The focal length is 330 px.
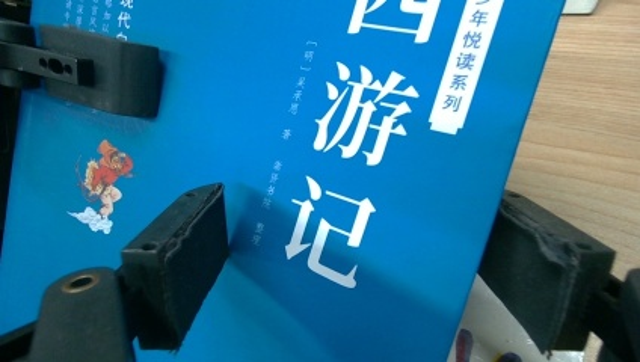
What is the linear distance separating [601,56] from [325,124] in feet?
0.54

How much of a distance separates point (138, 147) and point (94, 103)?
20mm

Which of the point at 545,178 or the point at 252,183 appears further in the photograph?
the point at 545,178

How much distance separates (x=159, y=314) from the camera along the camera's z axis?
6.2 centimetres

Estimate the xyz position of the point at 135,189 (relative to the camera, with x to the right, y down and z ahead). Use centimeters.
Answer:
(-6.8, 0.3, 12.0)

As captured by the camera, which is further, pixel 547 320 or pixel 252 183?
pixel 252 183

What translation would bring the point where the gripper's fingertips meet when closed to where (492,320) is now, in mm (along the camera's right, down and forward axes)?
(55, 45, 7)

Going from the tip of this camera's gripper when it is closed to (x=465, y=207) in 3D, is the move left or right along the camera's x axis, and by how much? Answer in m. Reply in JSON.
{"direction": "right", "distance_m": 0.022}

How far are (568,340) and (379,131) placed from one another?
0.193ft

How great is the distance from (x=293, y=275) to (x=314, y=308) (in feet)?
0.04

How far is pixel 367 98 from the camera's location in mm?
86

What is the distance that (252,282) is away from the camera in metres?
0.10

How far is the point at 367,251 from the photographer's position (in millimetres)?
78

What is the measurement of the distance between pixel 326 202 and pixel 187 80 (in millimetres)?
63

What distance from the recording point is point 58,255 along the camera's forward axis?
136mm

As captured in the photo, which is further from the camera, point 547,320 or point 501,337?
point 501,337

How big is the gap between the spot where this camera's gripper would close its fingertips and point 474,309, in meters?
0.06

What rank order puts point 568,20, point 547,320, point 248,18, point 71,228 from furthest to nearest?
point 568,20, point 71,228, point 248,18, point 547,320

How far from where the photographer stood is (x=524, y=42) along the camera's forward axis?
0.238 ft

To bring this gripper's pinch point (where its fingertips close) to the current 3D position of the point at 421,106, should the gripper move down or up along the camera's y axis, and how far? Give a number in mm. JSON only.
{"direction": "up", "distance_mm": 25}

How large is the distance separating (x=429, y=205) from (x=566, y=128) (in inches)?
4.91

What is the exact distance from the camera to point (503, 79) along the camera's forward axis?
2.93 inches

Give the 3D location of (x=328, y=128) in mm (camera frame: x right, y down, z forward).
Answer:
(2, -14, 91)

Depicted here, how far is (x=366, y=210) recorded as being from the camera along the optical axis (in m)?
0.09

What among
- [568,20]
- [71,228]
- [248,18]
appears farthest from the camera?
[568,20]

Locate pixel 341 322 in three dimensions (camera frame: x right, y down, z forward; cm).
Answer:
(0.6, 3.8, 8.8)

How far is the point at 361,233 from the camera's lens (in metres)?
0.08
